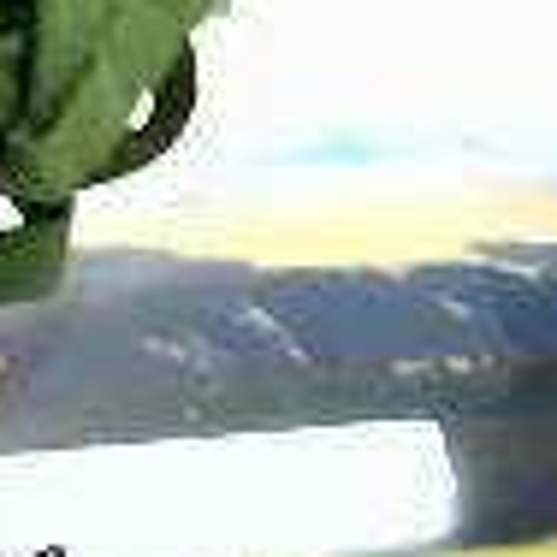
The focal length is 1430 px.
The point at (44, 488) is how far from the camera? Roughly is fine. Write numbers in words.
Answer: Fifty-seven centimetres.
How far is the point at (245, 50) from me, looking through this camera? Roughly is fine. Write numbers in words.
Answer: Seventy-three centimetres.
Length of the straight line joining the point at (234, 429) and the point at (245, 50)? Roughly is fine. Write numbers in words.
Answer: Twenty-two centimetres.
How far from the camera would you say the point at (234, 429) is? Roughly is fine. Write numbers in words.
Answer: Sixty-one centimetres.
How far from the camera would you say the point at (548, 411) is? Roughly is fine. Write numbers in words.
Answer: Sixty-seven centimetres.
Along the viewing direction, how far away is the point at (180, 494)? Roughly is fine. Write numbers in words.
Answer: Fifty-eight centimetres.
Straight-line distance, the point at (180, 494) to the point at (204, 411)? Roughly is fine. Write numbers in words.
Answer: Four centimetres.
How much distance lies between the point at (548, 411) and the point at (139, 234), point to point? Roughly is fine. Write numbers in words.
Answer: Twenty-one centimetres.
